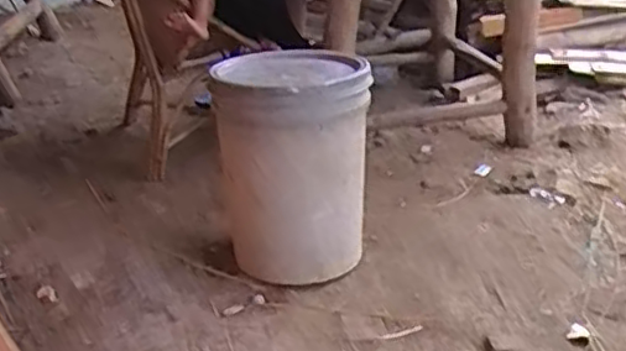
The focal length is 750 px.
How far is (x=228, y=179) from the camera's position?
143.8 centimetres

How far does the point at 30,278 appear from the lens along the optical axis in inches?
60.20

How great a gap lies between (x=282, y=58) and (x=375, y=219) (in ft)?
1.322

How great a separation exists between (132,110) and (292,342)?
136.7 centimetres

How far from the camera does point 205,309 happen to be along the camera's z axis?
1.308 metres

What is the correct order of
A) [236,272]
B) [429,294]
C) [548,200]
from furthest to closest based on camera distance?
1. [548,200]
2. [236,272]
3. [429,294]

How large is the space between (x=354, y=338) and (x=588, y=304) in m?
0.421

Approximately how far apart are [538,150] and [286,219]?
940 mm

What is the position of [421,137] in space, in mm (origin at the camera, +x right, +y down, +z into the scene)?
(301, -105, 2100)

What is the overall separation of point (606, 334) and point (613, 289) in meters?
0.146

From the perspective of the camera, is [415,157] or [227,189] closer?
[227,189]

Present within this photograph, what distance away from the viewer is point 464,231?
1587 millimetres

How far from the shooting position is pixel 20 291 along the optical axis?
1403 millimetres

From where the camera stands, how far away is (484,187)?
72.02 inches

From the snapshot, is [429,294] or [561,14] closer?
[429,294]

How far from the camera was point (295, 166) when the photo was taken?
1.342 meters

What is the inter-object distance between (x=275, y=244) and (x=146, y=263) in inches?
12.51

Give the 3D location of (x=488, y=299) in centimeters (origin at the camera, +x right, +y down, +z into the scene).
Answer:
(30.9, 21.9, 133.7)

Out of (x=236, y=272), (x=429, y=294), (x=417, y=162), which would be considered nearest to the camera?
(x=429, y=294)

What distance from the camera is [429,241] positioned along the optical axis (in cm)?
154.9

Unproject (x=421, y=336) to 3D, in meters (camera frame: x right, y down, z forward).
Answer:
(0.179, 0.267, 1.253)

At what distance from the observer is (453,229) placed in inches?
62.94
